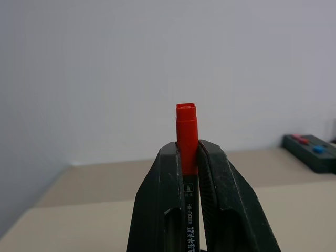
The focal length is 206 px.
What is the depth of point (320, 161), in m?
0.473
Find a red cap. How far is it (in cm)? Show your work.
Position in the image: (187, 125)
Edge pixels: (185, 103), (189, 174)
Size in pixels = √((189 - 185)² + (174 - 103)²) = 71 px
Actual size ≈ 3.3 cm
Depth = focal length · actual size / size in pixels = 206 · 3.3 / 71 = 9.6 cm
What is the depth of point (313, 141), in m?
0.557
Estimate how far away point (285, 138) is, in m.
0.616
